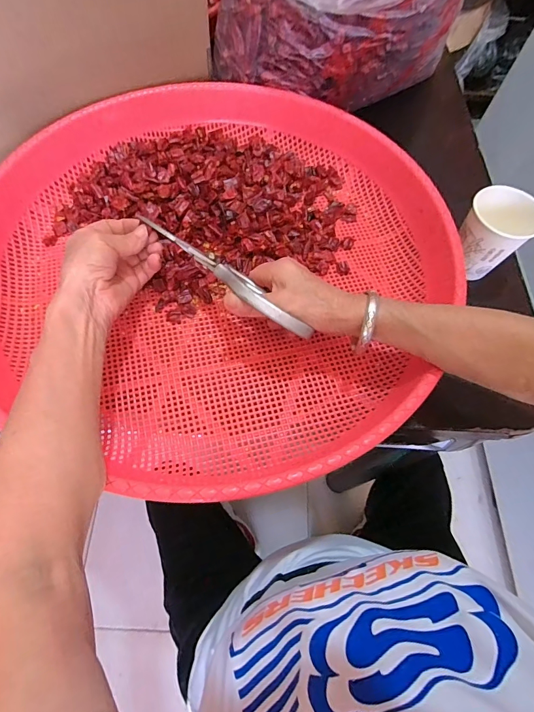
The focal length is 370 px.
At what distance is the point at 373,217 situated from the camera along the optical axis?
484 millimetres

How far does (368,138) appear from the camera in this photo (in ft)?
1.53

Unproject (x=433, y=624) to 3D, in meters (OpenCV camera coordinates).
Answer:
(0.100, 0.162, 0.227)

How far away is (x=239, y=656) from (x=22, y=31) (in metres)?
0.62

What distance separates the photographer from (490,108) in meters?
1.15

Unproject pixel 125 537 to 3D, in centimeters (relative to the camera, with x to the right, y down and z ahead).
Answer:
(-37.7, 48.1, 95.6)

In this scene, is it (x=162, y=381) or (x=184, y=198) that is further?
(x=184, y=198)

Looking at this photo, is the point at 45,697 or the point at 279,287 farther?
the point at 279,287

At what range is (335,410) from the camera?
0.37 metres

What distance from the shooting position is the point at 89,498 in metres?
0.25

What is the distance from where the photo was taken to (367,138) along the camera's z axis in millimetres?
467

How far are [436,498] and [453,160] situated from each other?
570 mm

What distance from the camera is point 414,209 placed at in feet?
1.47

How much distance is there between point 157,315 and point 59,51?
13.11 inches

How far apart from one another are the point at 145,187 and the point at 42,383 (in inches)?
11.07

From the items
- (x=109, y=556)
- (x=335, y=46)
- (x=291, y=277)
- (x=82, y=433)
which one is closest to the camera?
(x=82, y=433)

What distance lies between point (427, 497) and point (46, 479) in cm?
63.6

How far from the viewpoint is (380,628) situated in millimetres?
227

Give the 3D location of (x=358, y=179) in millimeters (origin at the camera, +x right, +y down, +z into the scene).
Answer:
(121, -237, 496)

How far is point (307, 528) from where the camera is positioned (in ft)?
3.42

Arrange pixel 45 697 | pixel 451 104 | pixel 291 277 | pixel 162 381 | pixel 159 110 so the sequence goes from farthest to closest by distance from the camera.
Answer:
pixel 451 104, pixel 159 110, pixel 162 381, pixel 291 277, pixel 45 697

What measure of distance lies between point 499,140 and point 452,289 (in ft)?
3.53
